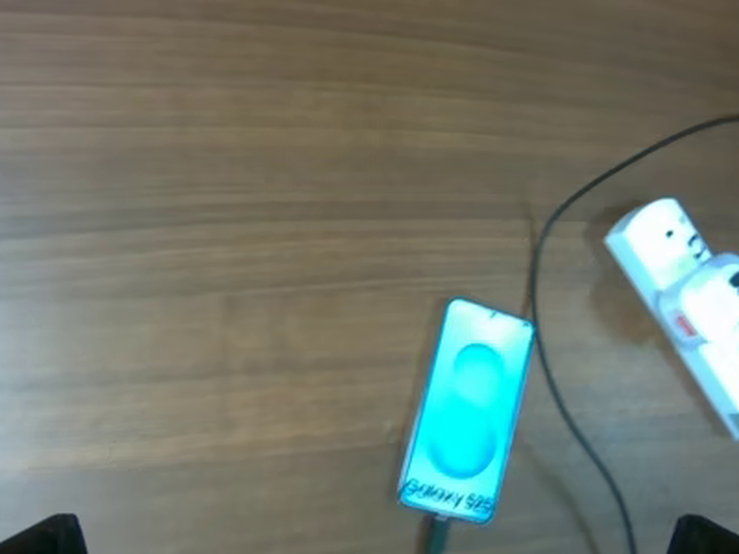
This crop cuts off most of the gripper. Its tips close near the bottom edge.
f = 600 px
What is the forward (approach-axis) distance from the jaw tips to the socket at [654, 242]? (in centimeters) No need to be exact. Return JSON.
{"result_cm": 37}
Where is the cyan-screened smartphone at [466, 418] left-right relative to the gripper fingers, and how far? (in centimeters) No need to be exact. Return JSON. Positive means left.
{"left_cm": -6}
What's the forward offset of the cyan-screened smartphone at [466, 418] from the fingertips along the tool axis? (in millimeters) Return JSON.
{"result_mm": 276}
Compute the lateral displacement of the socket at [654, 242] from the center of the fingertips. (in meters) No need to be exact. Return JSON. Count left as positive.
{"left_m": -0.21}
